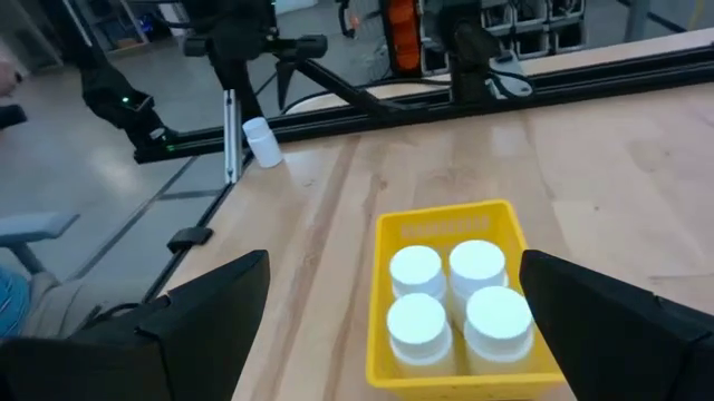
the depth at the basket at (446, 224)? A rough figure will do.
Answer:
31 cm or so.
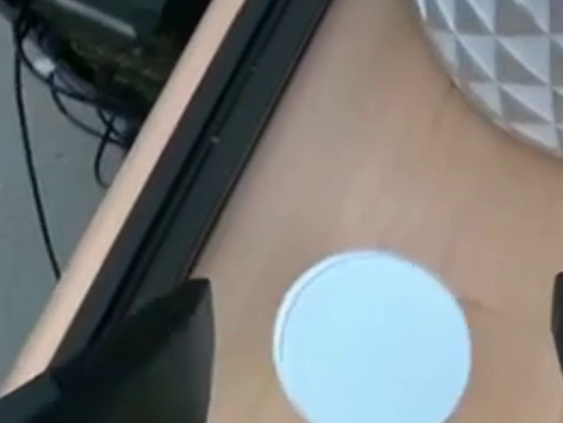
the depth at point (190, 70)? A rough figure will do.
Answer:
20 cm or so.
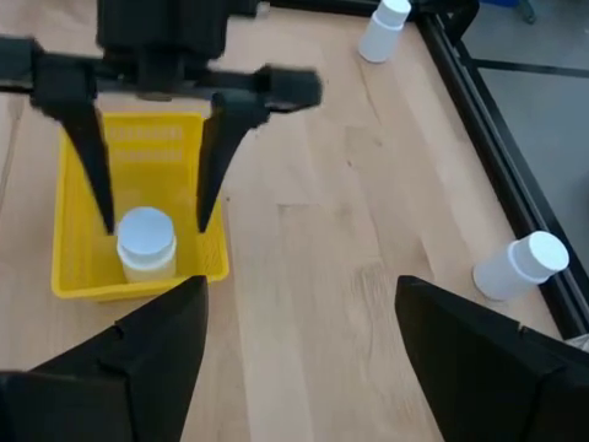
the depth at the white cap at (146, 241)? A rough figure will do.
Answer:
25 cm or so.
